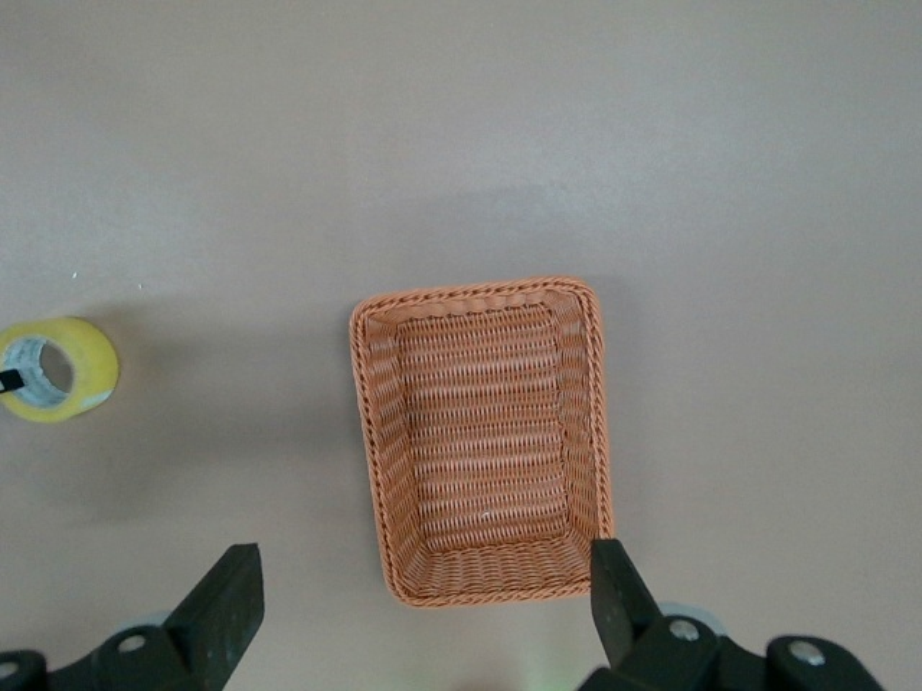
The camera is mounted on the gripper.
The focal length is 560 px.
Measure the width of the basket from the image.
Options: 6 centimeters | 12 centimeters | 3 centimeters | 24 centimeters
24 centimeters

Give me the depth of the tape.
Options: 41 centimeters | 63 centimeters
63 centimeters

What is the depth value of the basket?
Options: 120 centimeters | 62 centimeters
62 centimeters

